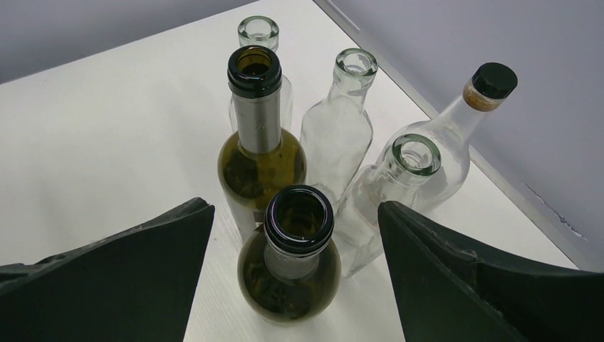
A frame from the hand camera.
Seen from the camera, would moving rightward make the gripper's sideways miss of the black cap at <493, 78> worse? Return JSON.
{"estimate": "no"}
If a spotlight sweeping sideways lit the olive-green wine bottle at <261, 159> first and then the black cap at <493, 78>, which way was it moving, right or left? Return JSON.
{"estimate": "right"}
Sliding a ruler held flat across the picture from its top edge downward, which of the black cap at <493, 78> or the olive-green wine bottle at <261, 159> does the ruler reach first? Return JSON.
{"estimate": "the black cap"}
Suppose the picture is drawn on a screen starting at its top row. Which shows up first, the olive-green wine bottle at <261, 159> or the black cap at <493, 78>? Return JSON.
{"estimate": "the black cap"}
